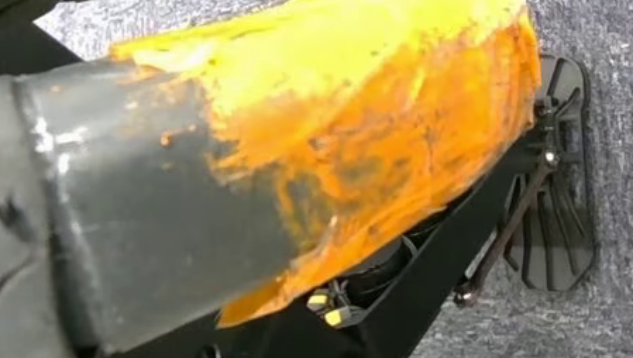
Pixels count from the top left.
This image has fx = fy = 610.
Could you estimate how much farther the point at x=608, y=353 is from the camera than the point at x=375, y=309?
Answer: Approximately 40.9 cm
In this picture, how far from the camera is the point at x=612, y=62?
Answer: Approximately 82.1 cm
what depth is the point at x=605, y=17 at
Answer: Approximately 82.6 cm
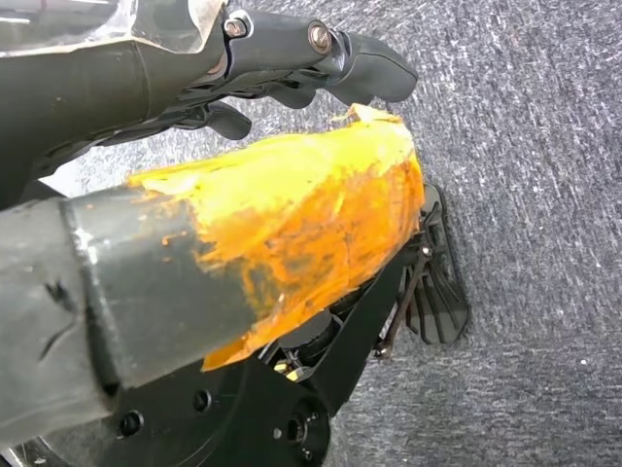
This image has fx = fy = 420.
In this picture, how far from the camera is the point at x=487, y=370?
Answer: Approximately 83.6 cm
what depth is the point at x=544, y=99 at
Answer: Approximately 79.8 cm
